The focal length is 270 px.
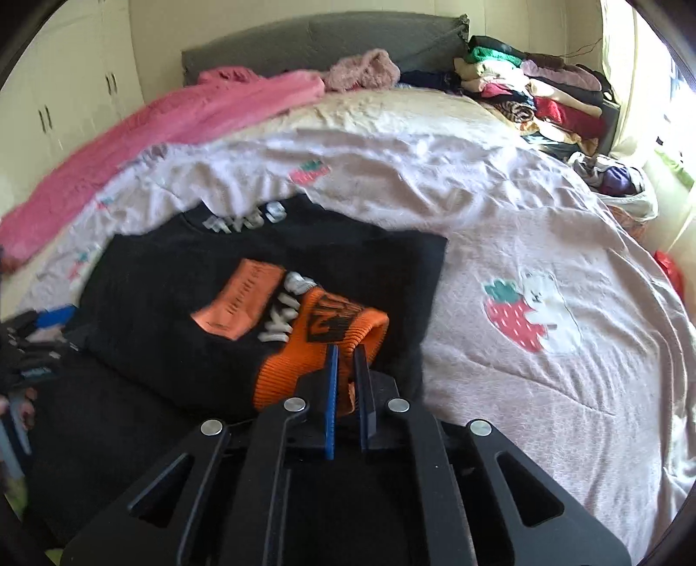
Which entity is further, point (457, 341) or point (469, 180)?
point (469, 180)

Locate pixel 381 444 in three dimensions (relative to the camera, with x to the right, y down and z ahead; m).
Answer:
(0.010, 0.042, 0.062)

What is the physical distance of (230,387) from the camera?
128 millimetres

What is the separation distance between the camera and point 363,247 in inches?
8.33

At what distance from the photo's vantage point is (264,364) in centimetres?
13.3

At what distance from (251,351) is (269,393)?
39mm

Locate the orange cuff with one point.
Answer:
[322,344]

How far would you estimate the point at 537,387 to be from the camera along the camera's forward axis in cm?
12.8

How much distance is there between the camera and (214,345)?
155 millimetres

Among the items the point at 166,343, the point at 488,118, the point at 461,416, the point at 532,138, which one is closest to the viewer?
the point at 461,416

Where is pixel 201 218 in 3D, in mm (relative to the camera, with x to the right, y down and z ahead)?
(-166, -77, 268)

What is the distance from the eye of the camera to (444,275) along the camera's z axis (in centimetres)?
20.3

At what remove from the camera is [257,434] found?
62 millimetres

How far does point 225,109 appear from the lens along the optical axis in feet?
2.206

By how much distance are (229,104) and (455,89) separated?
1.192 meters

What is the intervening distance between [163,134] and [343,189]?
73.6 cm

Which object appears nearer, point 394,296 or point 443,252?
point 394,296

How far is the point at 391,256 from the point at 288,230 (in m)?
0.102
